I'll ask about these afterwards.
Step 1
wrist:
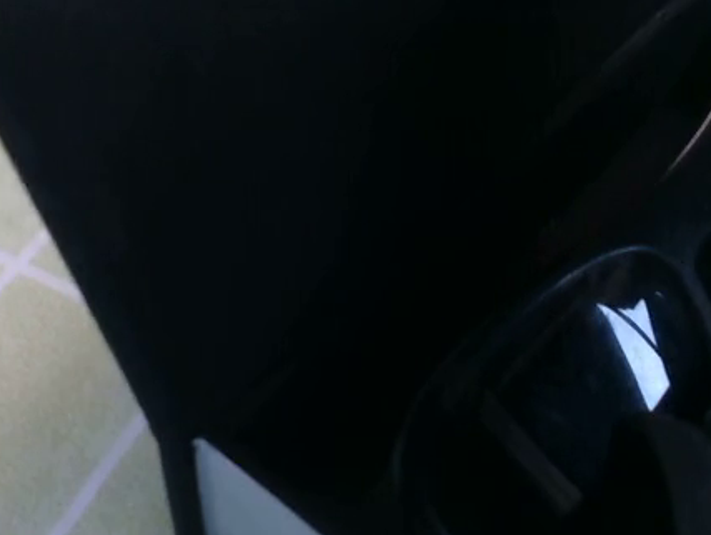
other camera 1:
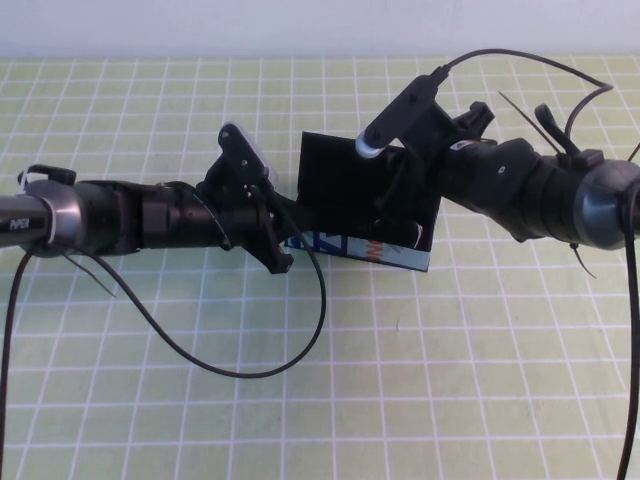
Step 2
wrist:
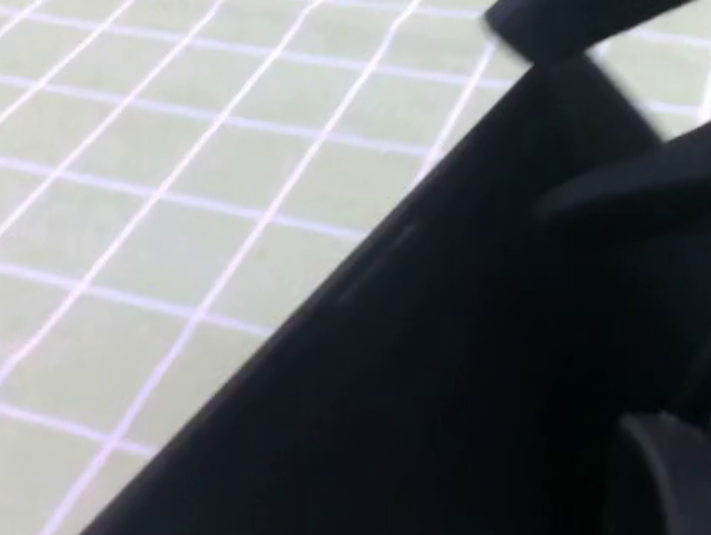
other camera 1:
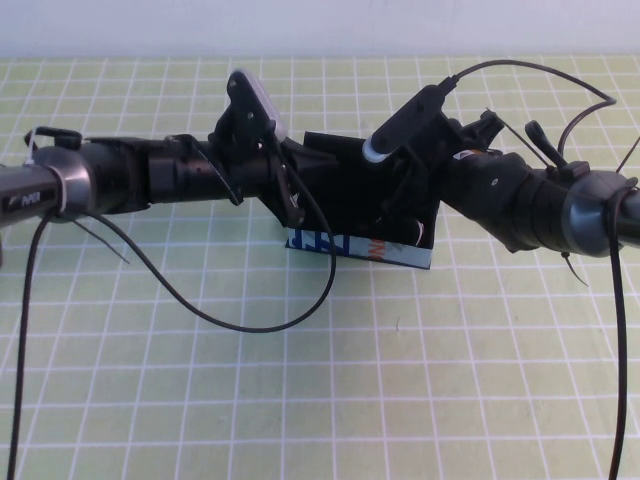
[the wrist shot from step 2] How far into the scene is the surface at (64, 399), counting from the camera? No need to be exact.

Around 255 mm.

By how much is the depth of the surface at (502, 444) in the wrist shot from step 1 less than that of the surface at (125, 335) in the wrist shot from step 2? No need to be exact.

143 mm.

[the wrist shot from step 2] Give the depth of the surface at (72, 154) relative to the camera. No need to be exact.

Around 340 mm.

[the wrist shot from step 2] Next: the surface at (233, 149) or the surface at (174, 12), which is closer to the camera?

The surface at (233, 149).

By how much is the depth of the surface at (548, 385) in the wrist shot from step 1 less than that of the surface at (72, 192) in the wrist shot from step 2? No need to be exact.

190 mm.

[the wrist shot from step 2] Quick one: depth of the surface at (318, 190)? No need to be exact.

Around 316 mm.

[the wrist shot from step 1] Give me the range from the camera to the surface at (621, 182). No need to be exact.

Around 206 mm.

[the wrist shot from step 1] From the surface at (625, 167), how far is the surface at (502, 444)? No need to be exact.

Around 98 mm.

